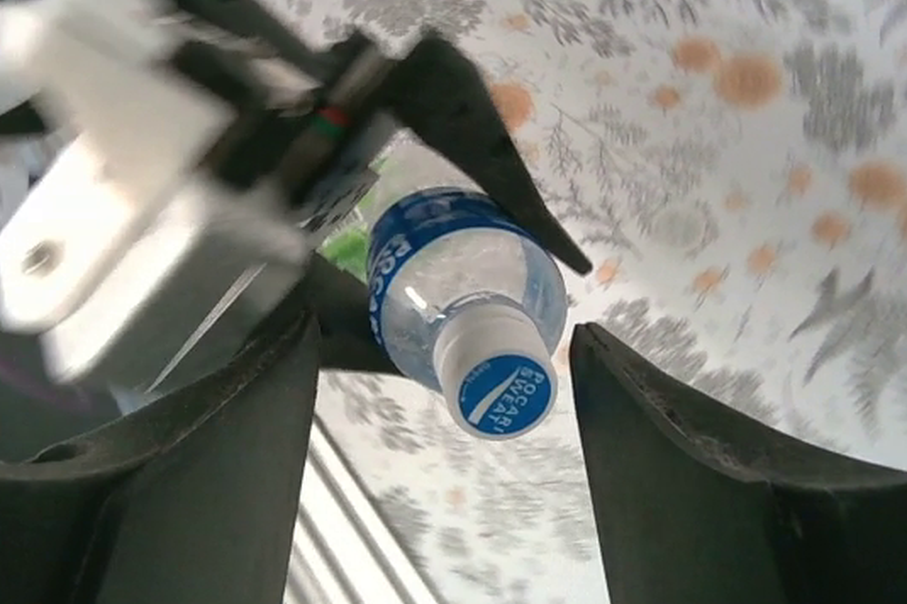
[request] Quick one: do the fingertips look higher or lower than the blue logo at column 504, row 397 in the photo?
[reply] higher
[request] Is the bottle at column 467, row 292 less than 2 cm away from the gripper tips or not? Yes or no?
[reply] no
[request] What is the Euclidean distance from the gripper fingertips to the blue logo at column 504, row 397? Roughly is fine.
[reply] 3 cm
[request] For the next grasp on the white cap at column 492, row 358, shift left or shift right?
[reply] right
